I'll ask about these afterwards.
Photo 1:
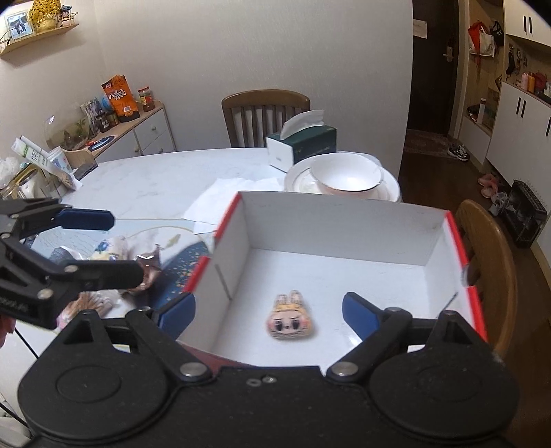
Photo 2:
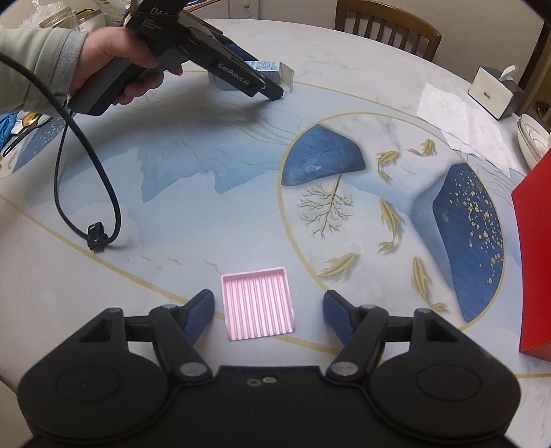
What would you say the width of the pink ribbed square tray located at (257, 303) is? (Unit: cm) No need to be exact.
About 4 cm.
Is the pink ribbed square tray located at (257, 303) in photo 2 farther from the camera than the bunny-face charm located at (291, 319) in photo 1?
Nope.
